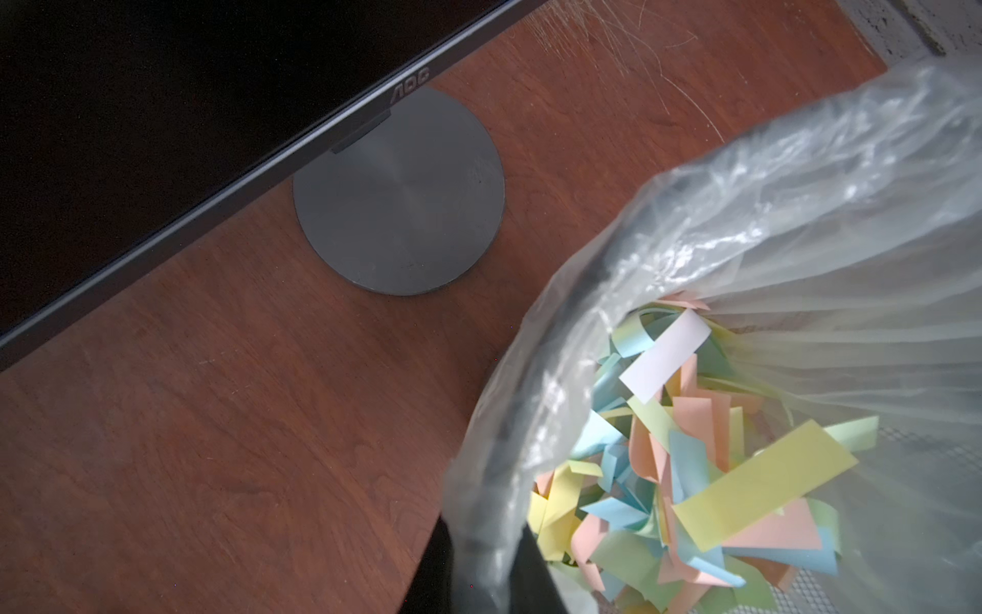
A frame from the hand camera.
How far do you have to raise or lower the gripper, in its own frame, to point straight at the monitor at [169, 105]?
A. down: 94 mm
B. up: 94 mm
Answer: B
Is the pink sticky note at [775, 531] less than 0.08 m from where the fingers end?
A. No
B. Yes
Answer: A
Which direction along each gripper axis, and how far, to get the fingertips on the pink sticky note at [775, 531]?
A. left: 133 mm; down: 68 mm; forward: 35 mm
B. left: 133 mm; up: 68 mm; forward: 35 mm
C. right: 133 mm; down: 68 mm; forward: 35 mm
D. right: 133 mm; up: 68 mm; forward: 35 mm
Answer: C
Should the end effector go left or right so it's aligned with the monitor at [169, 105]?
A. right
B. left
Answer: B
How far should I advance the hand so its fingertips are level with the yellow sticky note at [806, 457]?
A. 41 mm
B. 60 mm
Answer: A
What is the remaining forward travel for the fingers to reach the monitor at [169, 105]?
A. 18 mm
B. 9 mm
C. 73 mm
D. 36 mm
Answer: C
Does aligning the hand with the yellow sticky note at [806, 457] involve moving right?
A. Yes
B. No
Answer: A
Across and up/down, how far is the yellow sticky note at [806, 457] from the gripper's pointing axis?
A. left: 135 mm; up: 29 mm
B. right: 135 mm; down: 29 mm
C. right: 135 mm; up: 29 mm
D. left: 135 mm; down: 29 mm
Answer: B
